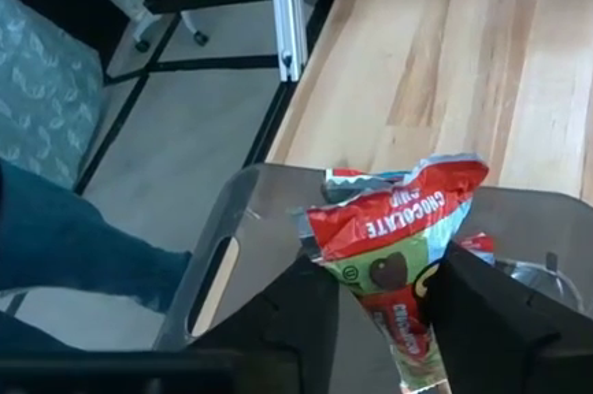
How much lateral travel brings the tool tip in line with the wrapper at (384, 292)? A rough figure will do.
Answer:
left by 3 millimeters
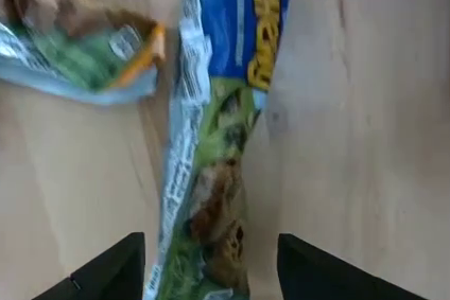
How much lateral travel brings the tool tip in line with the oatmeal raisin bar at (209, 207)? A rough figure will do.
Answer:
left by 1 millimeter
